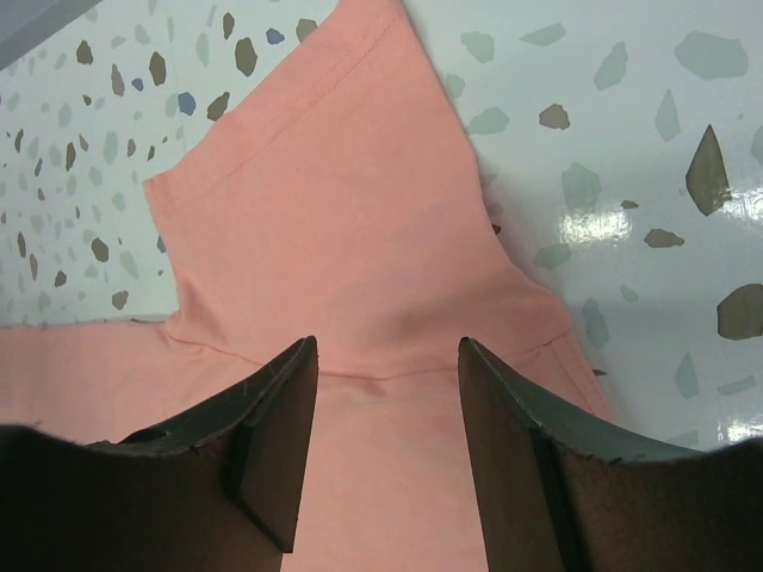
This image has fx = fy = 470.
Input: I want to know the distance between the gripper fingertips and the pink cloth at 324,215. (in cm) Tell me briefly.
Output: approx 9.4cm
